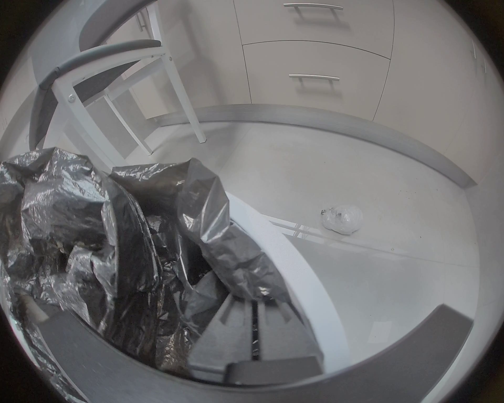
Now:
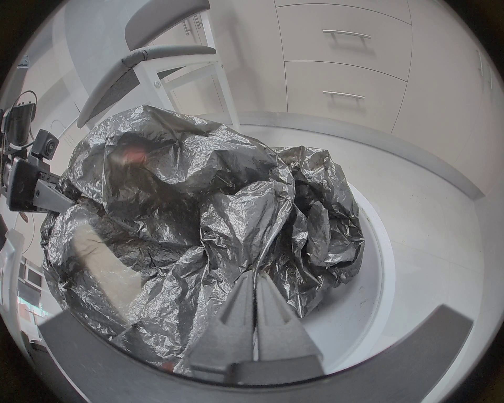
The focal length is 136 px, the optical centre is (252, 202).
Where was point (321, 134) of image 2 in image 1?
[293, 126]
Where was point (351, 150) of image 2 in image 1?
[327, 142]
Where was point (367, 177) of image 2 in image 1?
[346, 174]
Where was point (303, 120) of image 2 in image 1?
[271, 111]
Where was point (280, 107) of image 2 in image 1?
[243, 98]
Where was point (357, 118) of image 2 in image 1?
[332, 105]
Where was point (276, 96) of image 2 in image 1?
[236, 87]
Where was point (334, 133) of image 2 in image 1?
[307, 124]
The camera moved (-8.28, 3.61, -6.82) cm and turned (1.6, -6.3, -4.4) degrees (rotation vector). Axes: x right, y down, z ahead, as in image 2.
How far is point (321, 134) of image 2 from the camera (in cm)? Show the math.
In image 1: (293, 126)
Lens distortion: too large to triangulate
Depth: about 58.7 cm
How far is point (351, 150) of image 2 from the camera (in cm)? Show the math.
In image 1: (327, 142)
Lens distortion: too large to triangulate
Depth: about 49.1 cm
